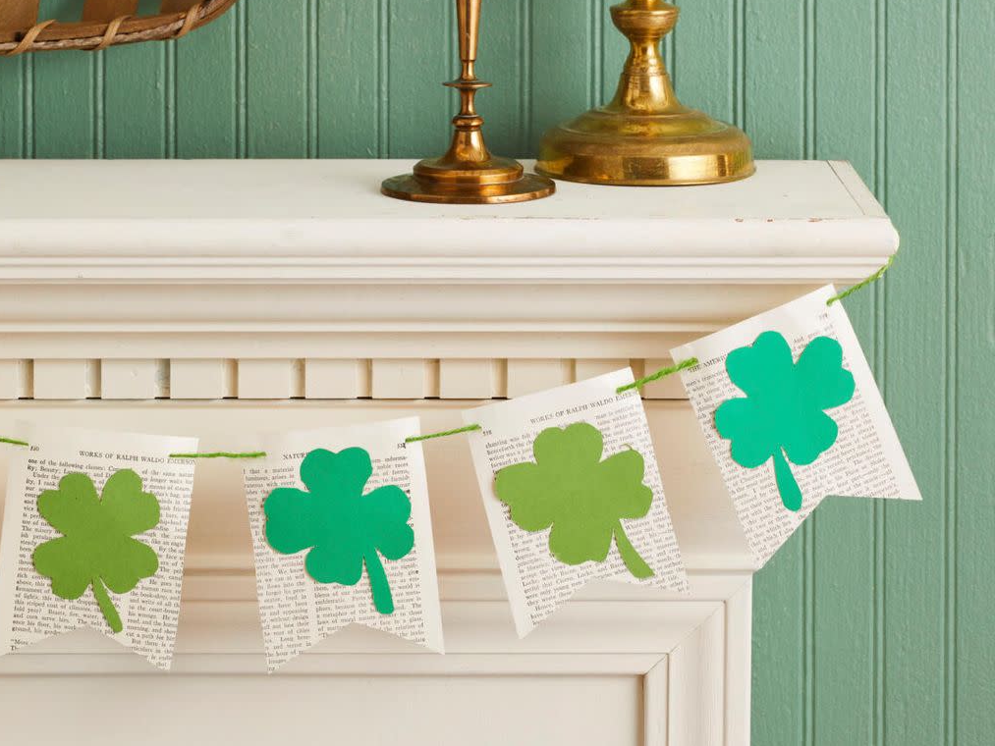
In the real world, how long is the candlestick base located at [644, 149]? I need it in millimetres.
about 119 mm
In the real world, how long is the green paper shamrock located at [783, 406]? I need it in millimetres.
about 89 mm
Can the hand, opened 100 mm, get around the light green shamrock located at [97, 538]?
yes
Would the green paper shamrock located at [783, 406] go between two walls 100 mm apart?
yes
